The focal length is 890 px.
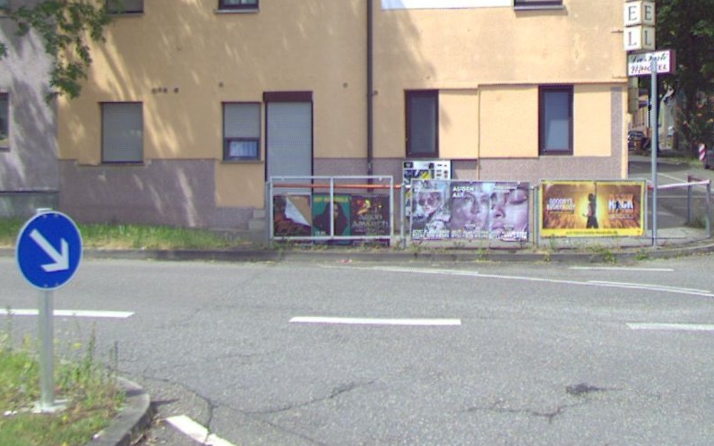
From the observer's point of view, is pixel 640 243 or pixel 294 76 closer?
pixel 640 243

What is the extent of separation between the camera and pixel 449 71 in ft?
55.2

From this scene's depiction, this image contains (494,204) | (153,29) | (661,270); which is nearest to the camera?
(661,270)

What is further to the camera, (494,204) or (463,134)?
(463,134)

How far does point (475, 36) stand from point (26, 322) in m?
11.1

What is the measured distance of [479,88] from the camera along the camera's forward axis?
16.8 meters

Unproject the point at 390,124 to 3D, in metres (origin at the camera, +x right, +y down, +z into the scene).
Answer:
(0.66, -1.82, 17.08)

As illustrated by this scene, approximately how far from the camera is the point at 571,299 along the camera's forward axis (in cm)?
911

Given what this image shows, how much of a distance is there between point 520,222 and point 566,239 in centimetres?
83

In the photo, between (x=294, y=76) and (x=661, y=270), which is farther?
(x=294, y=76)

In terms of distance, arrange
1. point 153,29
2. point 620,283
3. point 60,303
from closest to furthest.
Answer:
1. point 60,303
2. point 620,283
3. point 153,29

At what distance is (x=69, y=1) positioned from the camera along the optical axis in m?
14.7

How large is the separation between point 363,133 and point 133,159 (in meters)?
4.78

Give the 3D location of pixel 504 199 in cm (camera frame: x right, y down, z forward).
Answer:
(230, -35, 1365)

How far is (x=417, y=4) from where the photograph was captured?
55.2ft

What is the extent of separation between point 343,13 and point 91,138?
5655mm

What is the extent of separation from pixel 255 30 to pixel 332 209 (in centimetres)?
535

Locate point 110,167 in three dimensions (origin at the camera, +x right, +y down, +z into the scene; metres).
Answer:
(-4.94, -1.08, 18.12)

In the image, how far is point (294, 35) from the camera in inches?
681

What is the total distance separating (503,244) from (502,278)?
10.4ft

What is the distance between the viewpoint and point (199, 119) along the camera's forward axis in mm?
17734

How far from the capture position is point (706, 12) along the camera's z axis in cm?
4263

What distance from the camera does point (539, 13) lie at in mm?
16456
